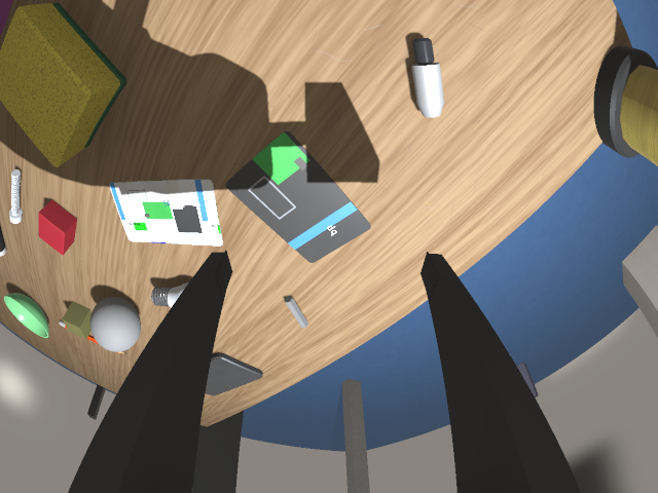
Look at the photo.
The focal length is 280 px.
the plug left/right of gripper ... right
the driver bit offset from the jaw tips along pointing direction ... 61 mm
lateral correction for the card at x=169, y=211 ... left
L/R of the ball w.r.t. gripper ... left
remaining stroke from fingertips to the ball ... 25 mm
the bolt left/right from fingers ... left by 289 mm
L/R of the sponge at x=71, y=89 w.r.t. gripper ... left
